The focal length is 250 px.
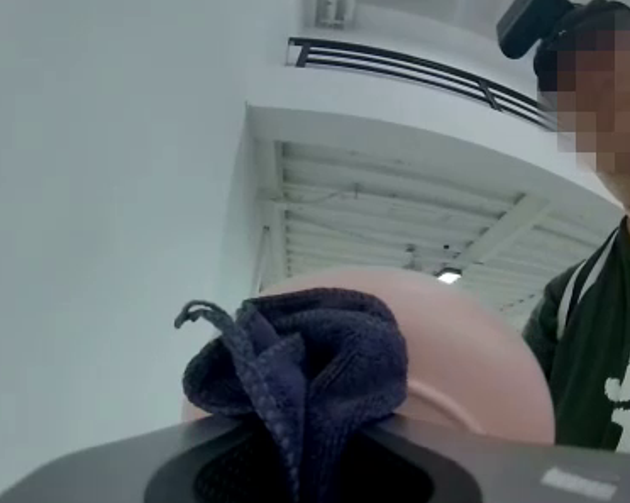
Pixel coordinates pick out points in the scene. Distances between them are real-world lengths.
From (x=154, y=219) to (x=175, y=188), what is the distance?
125 millimetres

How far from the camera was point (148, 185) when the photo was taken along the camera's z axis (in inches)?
21.20

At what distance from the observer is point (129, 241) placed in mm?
492

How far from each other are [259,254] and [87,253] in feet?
5.46

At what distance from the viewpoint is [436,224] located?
218.9 centimetres

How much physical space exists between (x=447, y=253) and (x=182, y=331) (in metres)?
2.56

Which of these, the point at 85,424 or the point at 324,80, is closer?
the point at 85,424

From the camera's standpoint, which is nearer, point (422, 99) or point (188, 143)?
point (188, 143)

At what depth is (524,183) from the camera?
4.303 ft

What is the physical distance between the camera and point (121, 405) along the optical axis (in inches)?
17.22

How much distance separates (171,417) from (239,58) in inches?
56.26

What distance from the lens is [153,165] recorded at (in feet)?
1.80

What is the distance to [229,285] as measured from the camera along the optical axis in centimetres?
131.6

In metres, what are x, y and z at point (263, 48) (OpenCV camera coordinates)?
(-0.277, -1.159, 1.253)

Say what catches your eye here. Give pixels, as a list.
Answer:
- plate (469, 380)
- cloth (303, 354)

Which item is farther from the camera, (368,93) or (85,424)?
(368,93)

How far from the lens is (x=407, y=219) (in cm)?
218.7

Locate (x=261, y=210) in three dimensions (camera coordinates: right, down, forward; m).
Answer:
(-0.401, -0.312, 1.913)
